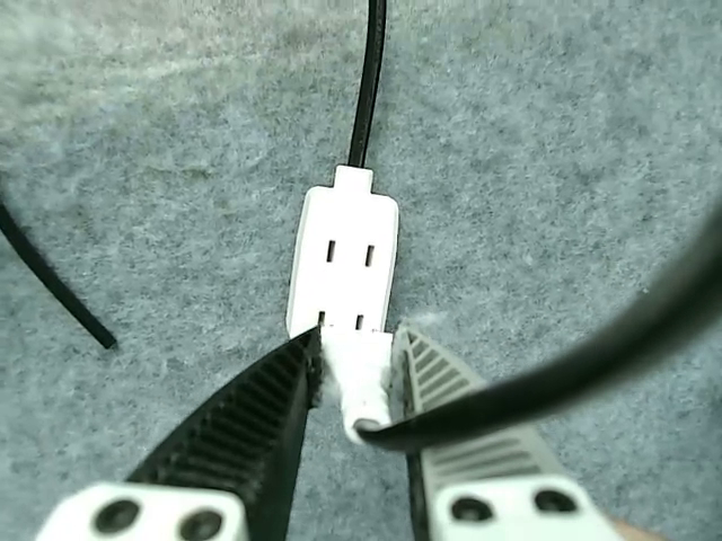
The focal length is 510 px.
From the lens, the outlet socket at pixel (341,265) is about 0.15 meters away.
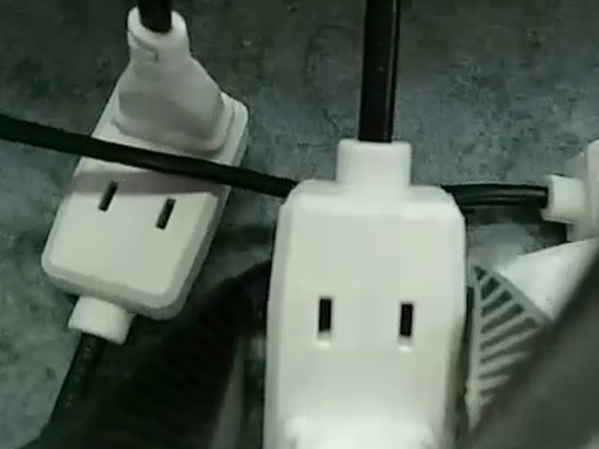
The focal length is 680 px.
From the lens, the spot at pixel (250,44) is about 0.18 meters away.
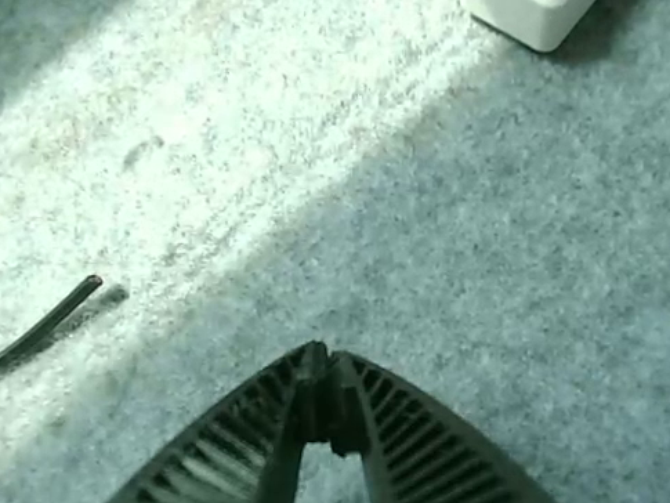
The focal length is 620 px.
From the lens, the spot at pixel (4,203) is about 0.19 meters away.
